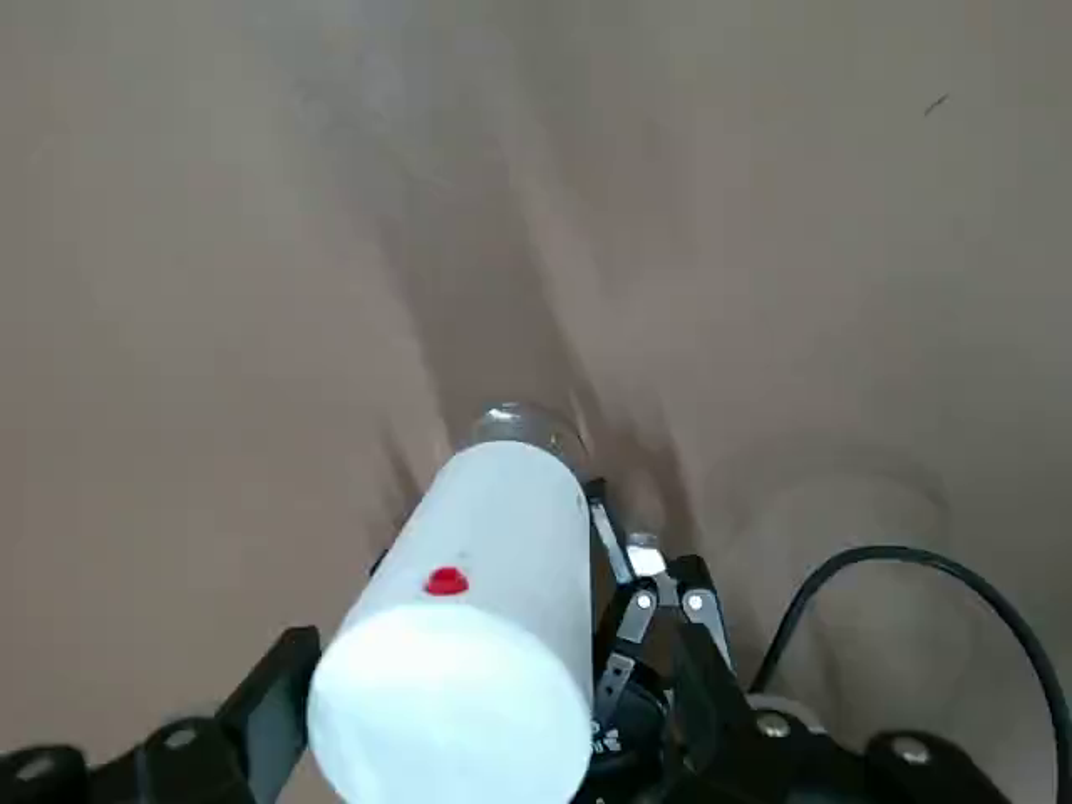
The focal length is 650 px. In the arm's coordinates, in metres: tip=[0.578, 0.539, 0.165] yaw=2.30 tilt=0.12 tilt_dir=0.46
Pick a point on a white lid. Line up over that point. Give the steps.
White lid: pixel (486, 620)
Where the gripper would land: (502, 632)
Offset right in the picture: about 0.000 m
Offset up in the picture: about 0.021 m
Picture right, in the arm's axes = (cos(yaw), sin(yaw)) = (cos(2.30), sin(2.30)) = (-0.666, 0.746)
Picture up, in the arm's axes = (-sin(yaw), cos(yaw)) = (-0.746, -0.666)
Move = offset right * picture right + offset up * picture up = 0.000 * (-0.666, 0.746) + 0.021 * (-0.746, -0.666) = (-0.016, -0.014) m
New position = tip + move = (0.578, 0.539) + (-0.016, -0.014) = (0.562, 0.525) m
Length of the move = sqrt((-0.016)^2 + (-0.014)^2) = 0.021 m
Already lined up (within 0.02 m)? 0.021 >= 0.02, so no
